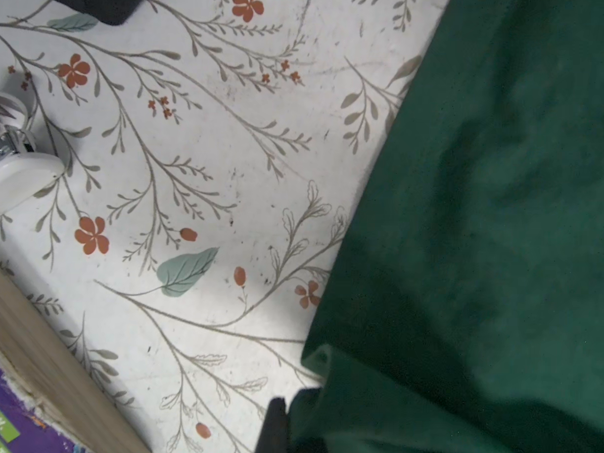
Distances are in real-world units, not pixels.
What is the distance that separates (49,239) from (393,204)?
0.548ft

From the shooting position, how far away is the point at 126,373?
0.16 metres

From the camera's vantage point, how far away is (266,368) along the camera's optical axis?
154mm

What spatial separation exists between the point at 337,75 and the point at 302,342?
0.373 feet

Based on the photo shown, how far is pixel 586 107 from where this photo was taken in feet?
0.44

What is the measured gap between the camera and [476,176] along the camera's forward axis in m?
0.14

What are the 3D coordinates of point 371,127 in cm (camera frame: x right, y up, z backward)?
(3.0, 4.1, -14.9)

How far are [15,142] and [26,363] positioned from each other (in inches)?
3.58

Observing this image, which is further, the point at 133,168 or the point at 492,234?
the point at 133,168

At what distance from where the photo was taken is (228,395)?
0.16 m

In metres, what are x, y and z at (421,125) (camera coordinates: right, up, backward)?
(0.050, 0.040, -0.144)

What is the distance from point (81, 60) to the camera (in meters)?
0.16

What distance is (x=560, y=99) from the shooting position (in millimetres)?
134

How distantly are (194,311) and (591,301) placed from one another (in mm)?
164

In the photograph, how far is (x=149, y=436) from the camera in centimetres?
15.9

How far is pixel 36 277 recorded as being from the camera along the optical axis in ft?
0.53

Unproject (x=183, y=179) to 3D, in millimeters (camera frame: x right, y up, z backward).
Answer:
(-56, 21, -156)

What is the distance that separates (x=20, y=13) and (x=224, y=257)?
155mm

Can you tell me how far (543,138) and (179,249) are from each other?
161 millimetres
